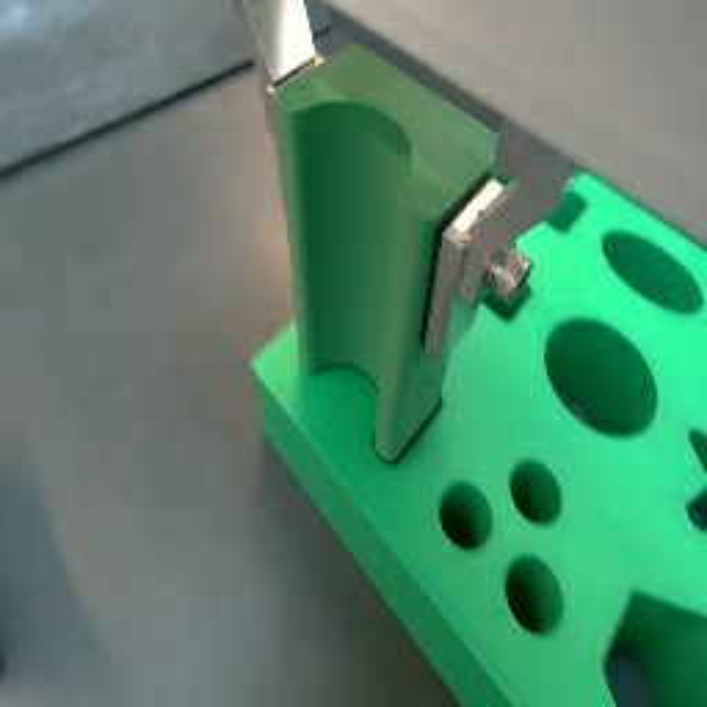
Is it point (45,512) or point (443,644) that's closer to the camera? point (443,644)
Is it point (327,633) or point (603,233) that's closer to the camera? point (327,633)
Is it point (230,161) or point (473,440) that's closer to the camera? point (473,440)
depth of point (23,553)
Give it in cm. 20.8
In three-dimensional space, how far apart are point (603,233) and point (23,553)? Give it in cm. 33.8
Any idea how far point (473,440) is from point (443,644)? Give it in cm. 6.3
